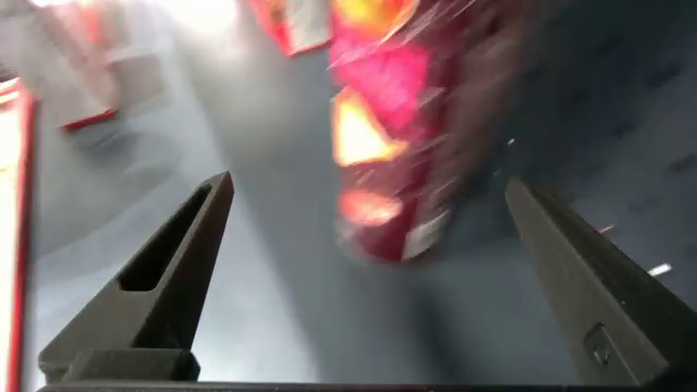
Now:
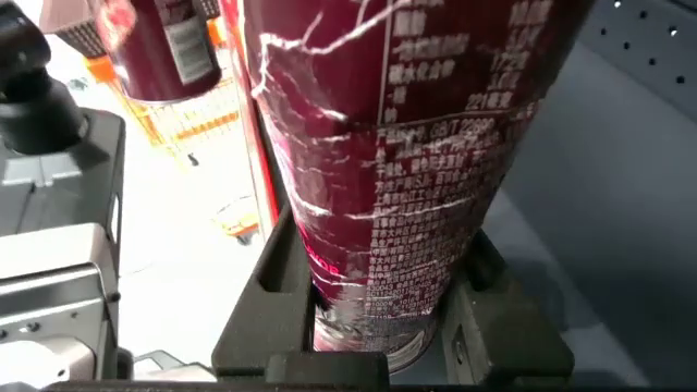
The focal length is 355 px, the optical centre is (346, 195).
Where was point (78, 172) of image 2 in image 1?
out of view
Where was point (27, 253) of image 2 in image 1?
out of view
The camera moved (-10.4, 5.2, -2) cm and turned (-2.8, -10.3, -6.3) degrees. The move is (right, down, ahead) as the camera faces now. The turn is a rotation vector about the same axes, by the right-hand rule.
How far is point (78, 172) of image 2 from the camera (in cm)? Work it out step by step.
Same point in image 1: out of view, so can't triangulate
Estimated depth ≈ 42.9 cm
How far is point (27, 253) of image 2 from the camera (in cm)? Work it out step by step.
Same point in image 1: out of view, so can't triangulate
Estimated depth ≈ 34.9 cm
